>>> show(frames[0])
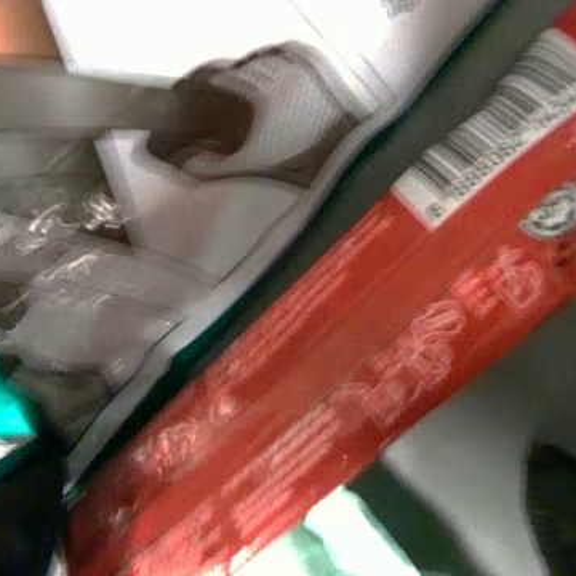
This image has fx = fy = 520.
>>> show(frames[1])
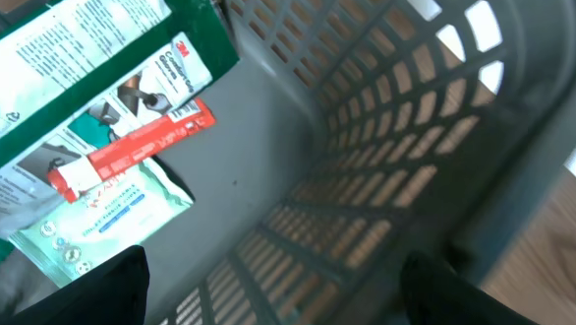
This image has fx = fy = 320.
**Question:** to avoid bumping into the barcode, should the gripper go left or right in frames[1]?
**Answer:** Right

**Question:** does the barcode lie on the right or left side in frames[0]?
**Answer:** Right

